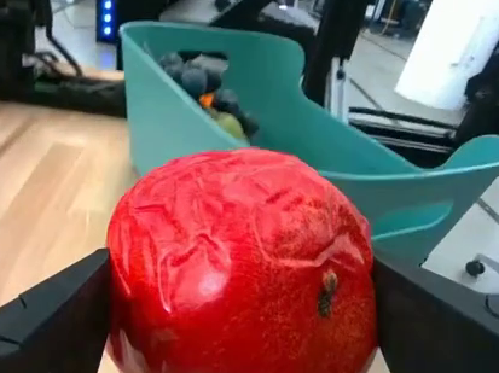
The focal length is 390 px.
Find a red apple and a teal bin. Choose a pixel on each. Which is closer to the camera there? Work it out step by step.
Red apple: pixel (243, 328), depth ≈ 7.7 cm
Teal bin: pixel (412, 200), depth ≈ 17.5 cm
Depths: 7.7 < 17.5
Closer: red apple
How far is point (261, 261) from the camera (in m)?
0.078
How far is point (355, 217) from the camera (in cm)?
9.6
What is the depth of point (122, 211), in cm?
9.9
